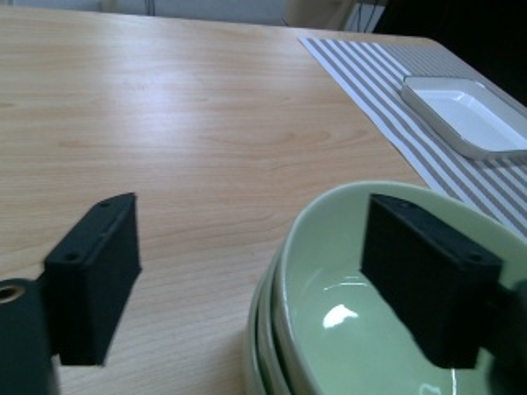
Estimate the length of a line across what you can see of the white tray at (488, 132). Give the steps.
Physical size ≈ 15.5 cm
Edges: (413, 76), (519, 154)
Size in the image = √((519 − 413)² + (154 − 76)²) = 132 px
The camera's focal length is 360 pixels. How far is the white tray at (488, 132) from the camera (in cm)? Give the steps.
Depth = focal length × physical size / size in the image = 360 × 15.5 / 132 = 42.3 cm
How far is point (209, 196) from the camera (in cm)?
27.8
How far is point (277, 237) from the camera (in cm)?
26.6
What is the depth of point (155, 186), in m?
0.273
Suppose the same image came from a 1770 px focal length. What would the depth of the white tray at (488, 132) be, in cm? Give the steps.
Depth = focal length × physical size / size in the image = 1770 × 15.5 / 132 = 207.8 cm
